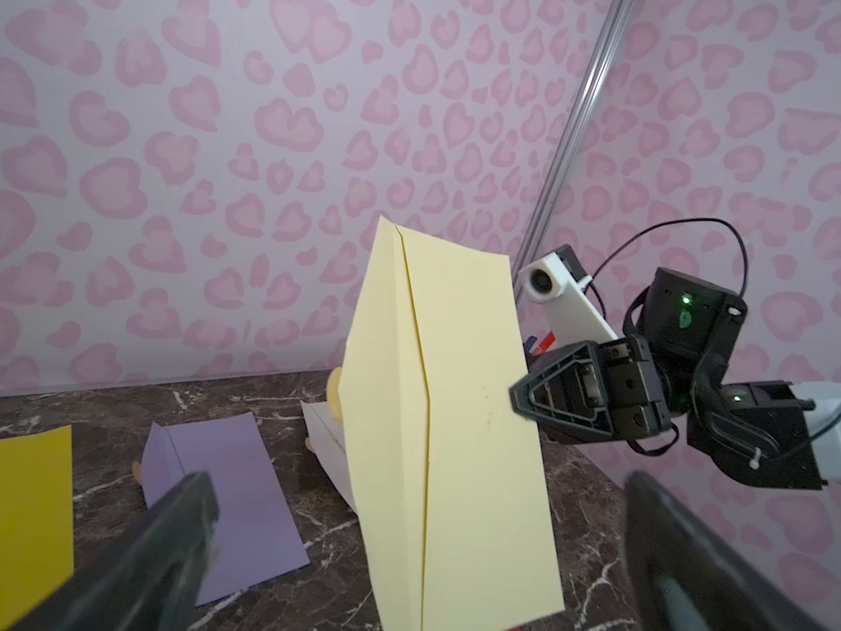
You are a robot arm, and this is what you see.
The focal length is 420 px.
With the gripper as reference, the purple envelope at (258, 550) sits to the left.
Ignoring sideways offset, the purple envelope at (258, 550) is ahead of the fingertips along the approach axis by 7.5 inches.
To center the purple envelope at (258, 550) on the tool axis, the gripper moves 6.2 inches to the left and 13.8 inches down.
